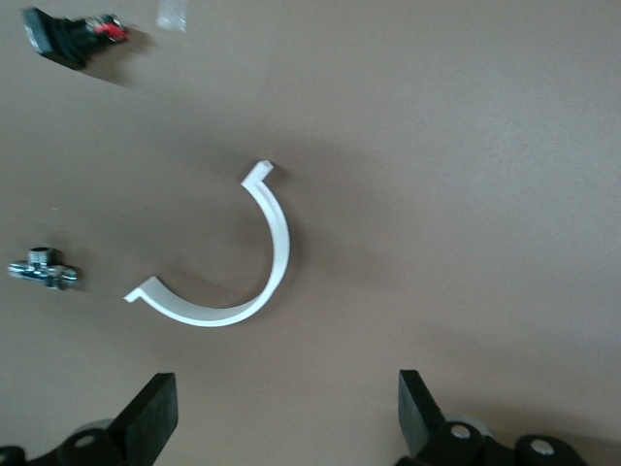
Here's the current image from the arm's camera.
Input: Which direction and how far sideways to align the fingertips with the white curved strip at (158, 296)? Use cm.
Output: Left by 14.0 centimetres
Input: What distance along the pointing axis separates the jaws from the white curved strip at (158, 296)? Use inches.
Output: 7.8 inches
